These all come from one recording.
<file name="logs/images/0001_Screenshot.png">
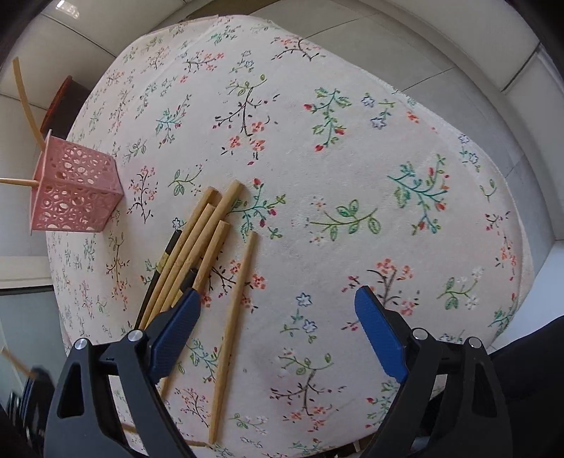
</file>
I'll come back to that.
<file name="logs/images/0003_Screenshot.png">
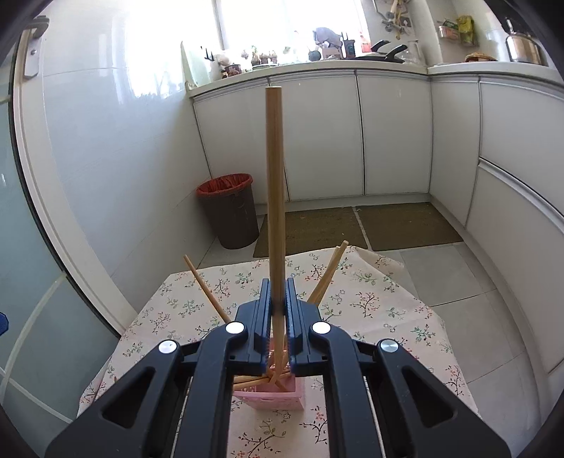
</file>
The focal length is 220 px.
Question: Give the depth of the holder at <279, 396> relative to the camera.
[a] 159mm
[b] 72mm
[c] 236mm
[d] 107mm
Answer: [a]

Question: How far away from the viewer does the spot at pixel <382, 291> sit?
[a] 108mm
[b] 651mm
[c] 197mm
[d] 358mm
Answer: [d]

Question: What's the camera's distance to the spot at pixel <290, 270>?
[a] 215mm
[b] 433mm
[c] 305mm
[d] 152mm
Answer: [b]

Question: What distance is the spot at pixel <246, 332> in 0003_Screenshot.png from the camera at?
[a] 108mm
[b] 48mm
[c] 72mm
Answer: [c]

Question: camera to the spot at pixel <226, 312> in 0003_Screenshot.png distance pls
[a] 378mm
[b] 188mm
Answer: [a]

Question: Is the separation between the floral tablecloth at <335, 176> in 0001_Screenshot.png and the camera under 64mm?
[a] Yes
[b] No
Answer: [b]

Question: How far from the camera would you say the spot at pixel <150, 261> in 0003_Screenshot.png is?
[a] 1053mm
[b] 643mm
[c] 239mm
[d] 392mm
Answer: [b]

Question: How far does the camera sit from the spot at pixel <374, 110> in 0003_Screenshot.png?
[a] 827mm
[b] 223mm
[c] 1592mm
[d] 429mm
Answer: [a]

